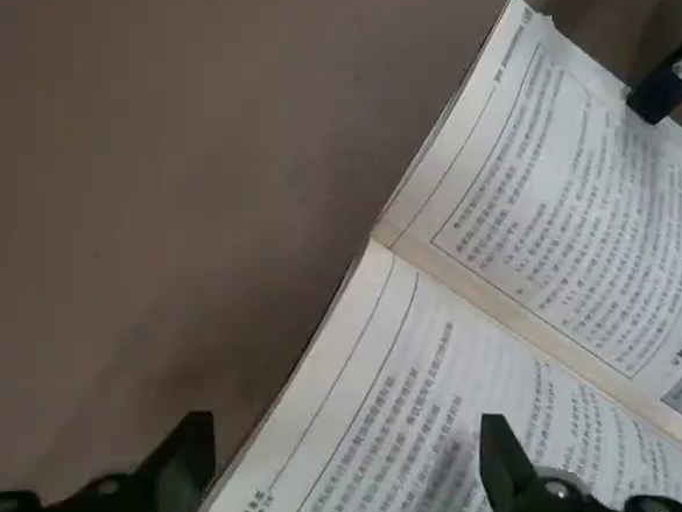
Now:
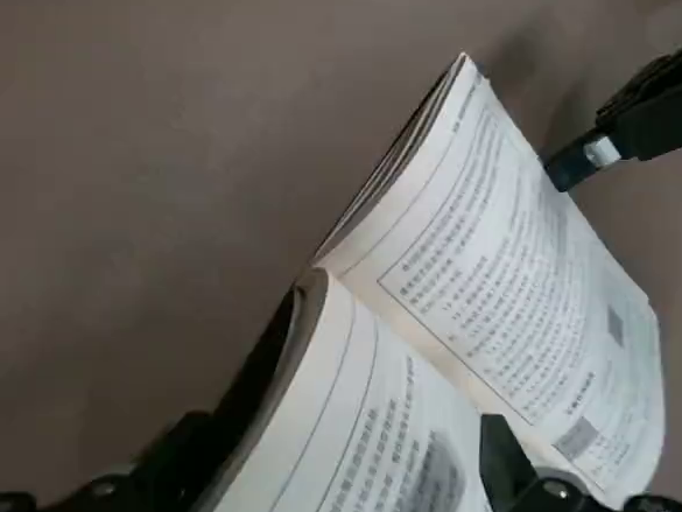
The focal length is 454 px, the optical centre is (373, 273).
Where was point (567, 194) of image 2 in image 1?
[667, 121]
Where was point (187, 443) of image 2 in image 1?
on the gripper
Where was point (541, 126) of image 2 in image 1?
[624, 52]
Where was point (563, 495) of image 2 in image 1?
on the gripper
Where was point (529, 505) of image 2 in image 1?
on the gripper
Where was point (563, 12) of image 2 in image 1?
out of view
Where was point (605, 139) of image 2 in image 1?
out of view
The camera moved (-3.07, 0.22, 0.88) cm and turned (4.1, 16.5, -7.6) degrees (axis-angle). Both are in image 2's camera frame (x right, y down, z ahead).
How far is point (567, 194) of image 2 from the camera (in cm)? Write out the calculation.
Match in image 1: (667, 121)
Lens distortion: small
With the camera's turn undone = (667, 121) rotated by (-4.1, -16.5, 7.6) degrees = (516, 200)
Shift in x = 516 - 567 = -51 px
Pixels from centre = 516 - 373 = 143 px
Depth = (focal length * move right - pixels from centre * move ahead) / shift = (454 * (-3.07) - 143 * 0.88) / (-51) = (-1393.78 - 125.84) / (-51) = -1519.62 / (-51) = 29.8 cm
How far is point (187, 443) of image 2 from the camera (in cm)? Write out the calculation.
Match in image 1: it moves with the camera, so can't triangulate
Depth: about 12.1 cm
